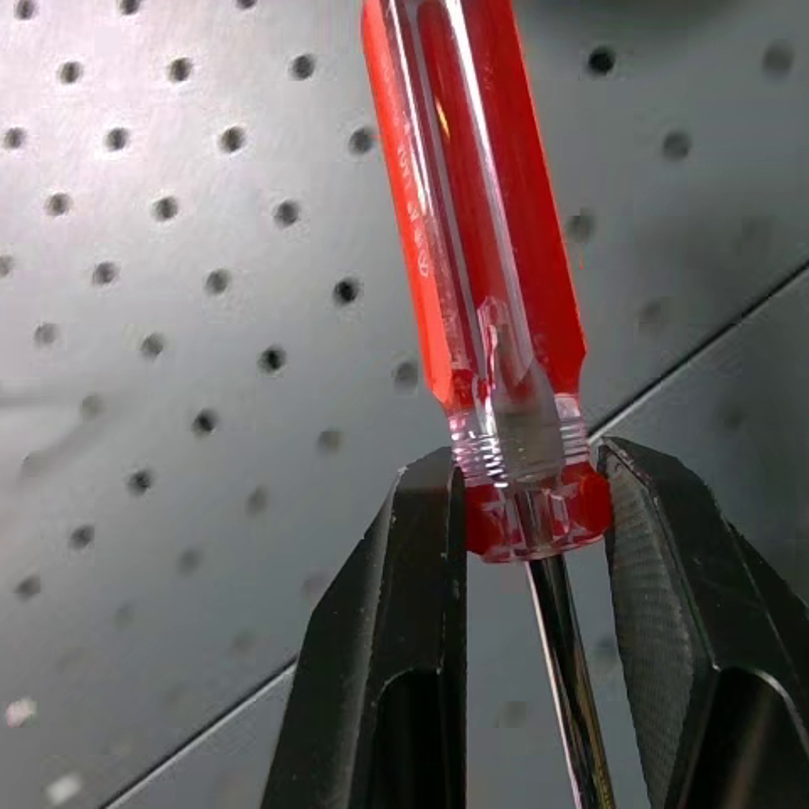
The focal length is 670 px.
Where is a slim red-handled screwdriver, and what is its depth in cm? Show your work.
Location: (469, 181)
Opposite edges: (445, 411), (576, 387)
Size in pixels = sqrt((576 - 445)^2 + (411 - 387)^2) = 133 px
True size: about 1.9 cm
Distance = focal length * true size / size in pixels = 670 * 1.9 / 133 = 9.6 cm
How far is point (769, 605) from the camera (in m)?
0.065
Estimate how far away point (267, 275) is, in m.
0.184
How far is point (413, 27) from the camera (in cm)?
9.6
